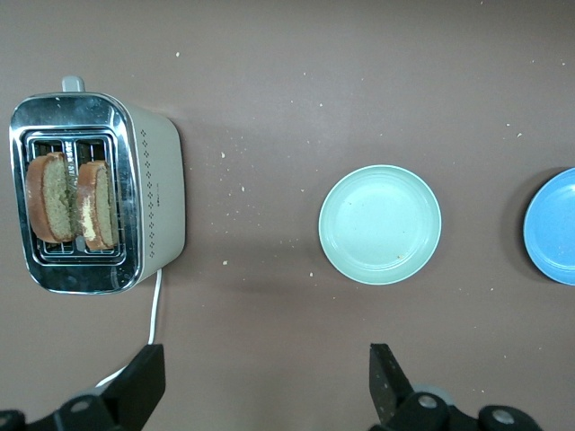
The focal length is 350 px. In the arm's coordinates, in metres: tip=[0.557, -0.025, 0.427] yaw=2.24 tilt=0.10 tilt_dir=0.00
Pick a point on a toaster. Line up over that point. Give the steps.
Toaster: at (157, 202)
Spot straight below the gripper: (299, 214)
Gap right in the picture ≈ -0.188 m
Gap up in the picture ≈ 0.038 m
Picture right, in the arm's axes = (cos(yaw), sin(yaw)) = (cos(2.24), sin(2.24)) = (-0.620, 0.784)
Picture up, in the arm's axes = (-sin(yaw), cos(yaw)) = (-0.784, -0.620)
Move = gap right · picture right + gap up · picture up = -0.188 · (-0.620, 0.784) + 0.038 · (-0.784, -0.620) = (0.087, -0.171) m
Goal = tip + move = (0.557, -0.025) + (0.087, -0.171) = (0.644, -0.196) m
Distance to move = √(0.087² + (-0.171)²) = 0.192 m
Lined up already (within 0.02 m)? 0.192 ≥ 0.02, so no
